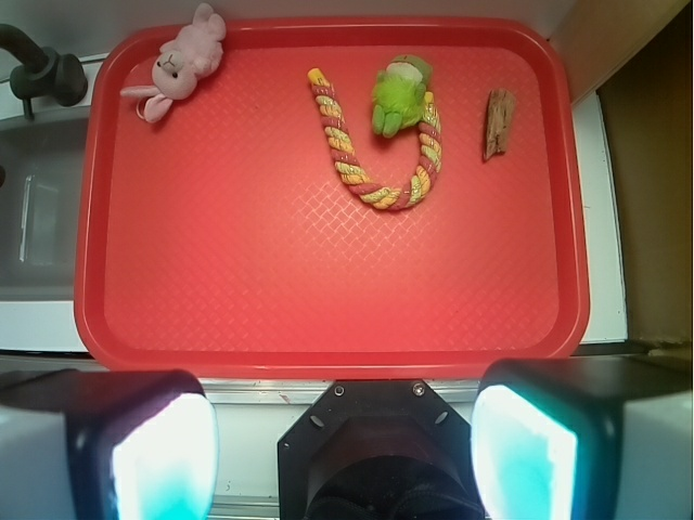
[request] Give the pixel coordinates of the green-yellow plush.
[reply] column 399, row 95
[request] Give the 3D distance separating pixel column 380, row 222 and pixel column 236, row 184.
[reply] 11.3cm
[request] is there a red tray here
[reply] yes
